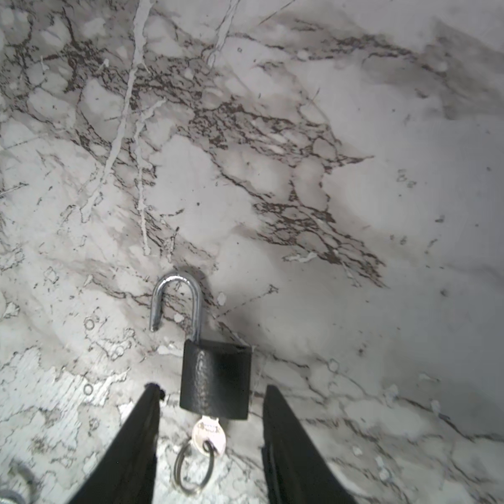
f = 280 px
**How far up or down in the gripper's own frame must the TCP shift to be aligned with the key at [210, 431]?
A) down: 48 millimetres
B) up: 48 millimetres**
A

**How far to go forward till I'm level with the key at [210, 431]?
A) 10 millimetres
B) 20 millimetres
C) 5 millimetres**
B

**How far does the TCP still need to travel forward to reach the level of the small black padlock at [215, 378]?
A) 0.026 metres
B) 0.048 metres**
A

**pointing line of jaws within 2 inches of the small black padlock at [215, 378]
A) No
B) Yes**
B

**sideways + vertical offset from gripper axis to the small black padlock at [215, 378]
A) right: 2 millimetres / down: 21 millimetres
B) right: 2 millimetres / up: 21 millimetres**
A

